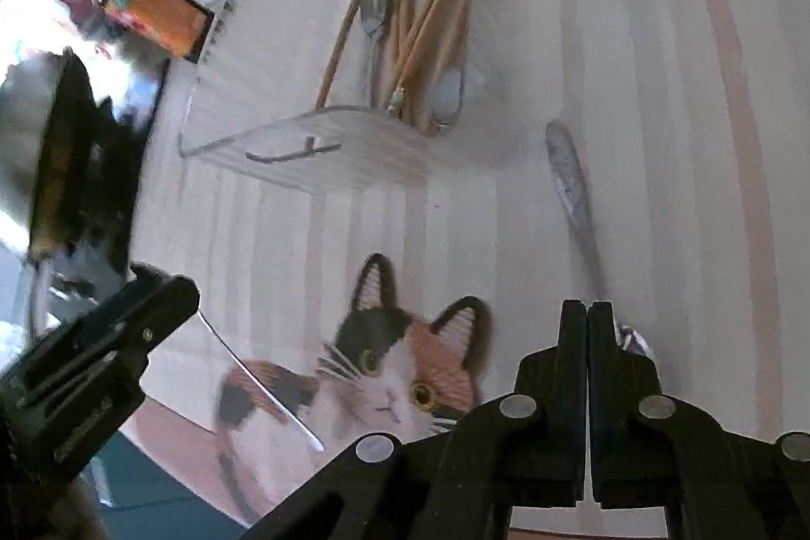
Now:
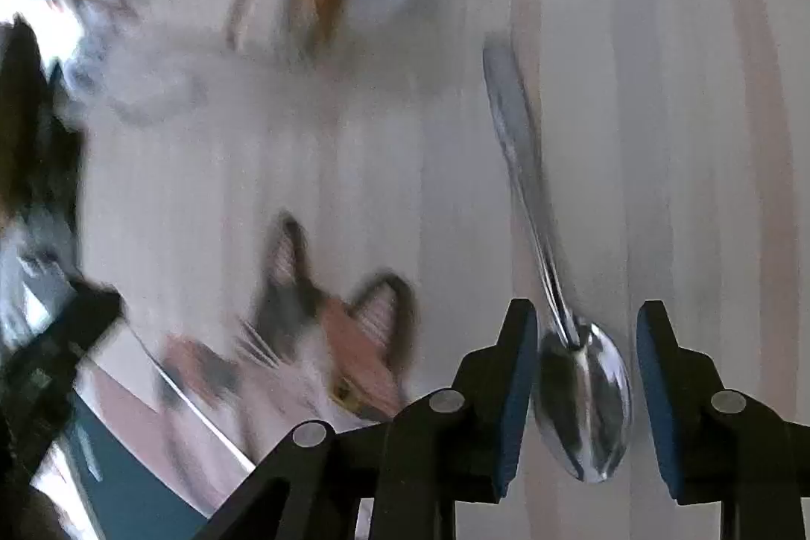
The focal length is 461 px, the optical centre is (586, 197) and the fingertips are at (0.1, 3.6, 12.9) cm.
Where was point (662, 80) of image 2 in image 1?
[675, 150]
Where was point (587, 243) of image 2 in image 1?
[625, 272]
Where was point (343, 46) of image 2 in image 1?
[426, 120]
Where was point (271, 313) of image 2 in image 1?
[358, 335]
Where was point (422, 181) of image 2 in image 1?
[497, 226]
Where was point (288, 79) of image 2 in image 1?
[376, 144]
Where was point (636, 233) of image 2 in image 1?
[660, 264]
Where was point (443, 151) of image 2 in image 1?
[514, 204]
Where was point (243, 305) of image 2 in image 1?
[329, 330]
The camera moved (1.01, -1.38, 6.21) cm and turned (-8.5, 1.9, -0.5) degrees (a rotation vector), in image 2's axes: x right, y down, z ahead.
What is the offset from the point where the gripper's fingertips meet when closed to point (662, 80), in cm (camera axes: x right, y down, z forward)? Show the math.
In image 1: (675, 150)
Lens distortion: small
Without the rotation = (675, 150) rotated by (8.5, -1.9, 0.5) degrees = (662, 81)
Parallax in y = 81 - 80 = 1 px, too small to triangulate
Estimated depth ~ 15.6 cm
Right of the camera ~ 2.7 cm
Down from the camera ~ -4.1 cm
Offset = (right, down, depth) - fingertips = (2.7, -4.1, 15.6) - (0.1, 3.6, 12.9) = (2.6, -7.7, 2.7) cm
Between the fingers? no
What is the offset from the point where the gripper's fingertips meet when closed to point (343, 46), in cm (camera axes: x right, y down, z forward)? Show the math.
In image 1: (426, 120)
Lens distortion: too large to triangulate
Estimated depth ~ 18.7 cm
Right of the camera ~ -11.4 cm
Down from the camera ~ -7.1 cm
Offset = (right, down, depth) - fingertips = (-11.4, -7.1, 18.7) - (0.1, 3.6, 12.9) = (-11.5, -10.7, 5.8) cm
Between the fingers? no
